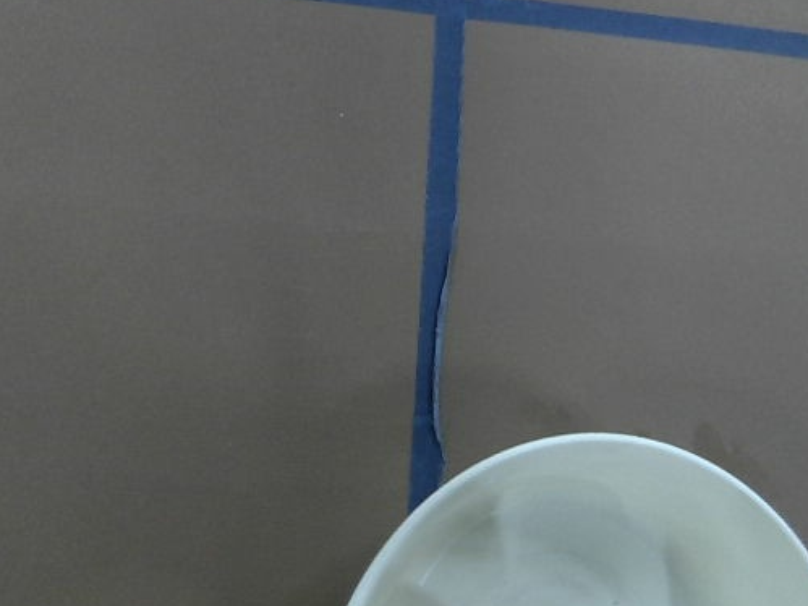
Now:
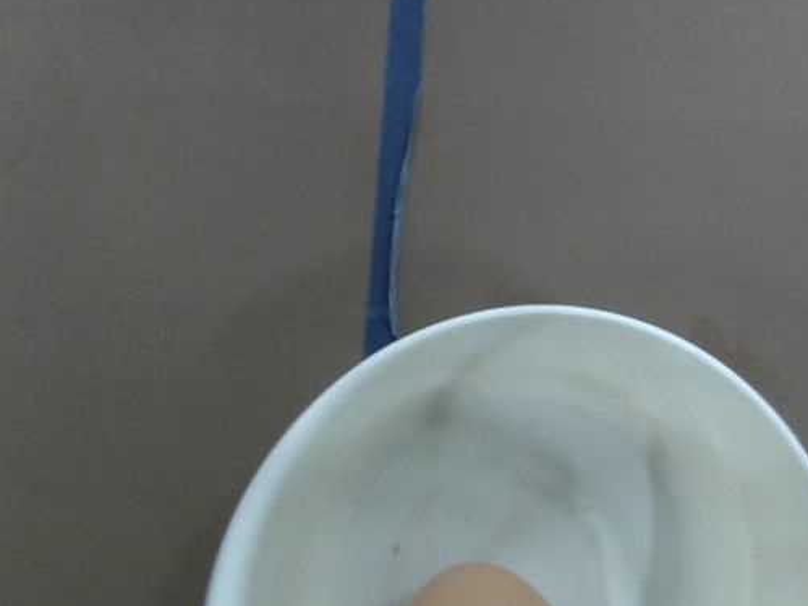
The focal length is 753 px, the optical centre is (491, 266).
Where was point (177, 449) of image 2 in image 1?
[241, 553]
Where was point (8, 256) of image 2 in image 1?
[83, 373]
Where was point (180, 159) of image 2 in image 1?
[243, 282]
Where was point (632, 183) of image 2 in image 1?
[640, 305]
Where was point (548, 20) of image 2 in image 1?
[565, 160]
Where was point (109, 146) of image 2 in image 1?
[178, 270]
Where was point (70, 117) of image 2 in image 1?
[142, 243]
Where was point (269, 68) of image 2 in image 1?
[323, 201]
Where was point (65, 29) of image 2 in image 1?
[137, 162]
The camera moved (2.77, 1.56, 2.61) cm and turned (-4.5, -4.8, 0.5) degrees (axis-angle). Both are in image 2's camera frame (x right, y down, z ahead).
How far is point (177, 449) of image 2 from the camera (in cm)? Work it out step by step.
Same point in image 1: (241, 553)
Lens distortion: small
Without the rotation = (241, 553) rotated by (4.5, 4.8, -0.5) degrees = (317, 483)
Shift in x = 317 - 177 = 140 px
Pixels from centre = 317 - 491 = -174 px
Depth = (focal length * move right - pixels from centre * move ahead) / shift = (753 * 2.77 - (-174) * 2.61) / 140 = (2085.81 - (-454.14)) / 140 = 2539.95 / 140 = 18.1 cm
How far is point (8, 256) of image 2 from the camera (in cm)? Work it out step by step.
Same point in image 1: (83, 373)
Lens distortion: small
Without the rotation = (83, 373) rotated by (4.5, 4.8, -0.5) degrees = (165, 313)
Shift in x = 165 - 8 = 157 px
Pixels from centre = 165 - 491 = -326 px
Depth = (focal length * move right - pixels from centre * move ahead) / shift = (753 * 2.77 - (-326) * 2.61) / 157 = (2085.81 - (-850.86)) / 157 = 2936.67 / 157 = 18.7 cm
